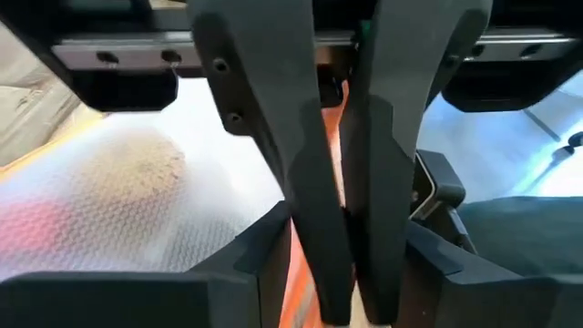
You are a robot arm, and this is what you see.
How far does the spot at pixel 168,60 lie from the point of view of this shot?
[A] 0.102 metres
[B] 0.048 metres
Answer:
A
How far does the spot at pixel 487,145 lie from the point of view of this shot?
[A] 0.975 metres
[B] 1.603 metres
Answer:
B
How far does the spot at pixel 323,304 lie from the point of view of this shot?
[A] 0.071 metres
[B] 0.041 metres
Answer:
A
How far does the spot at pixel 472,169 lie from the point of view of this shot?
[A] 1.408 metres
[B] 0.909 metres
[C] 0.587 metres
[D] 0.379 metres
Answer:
A
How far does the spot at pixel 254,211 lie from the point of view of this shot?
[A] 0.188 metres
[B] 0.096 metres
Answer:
A
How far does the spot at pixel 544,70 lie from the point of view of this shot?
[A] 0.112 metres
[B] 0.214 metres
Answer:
A
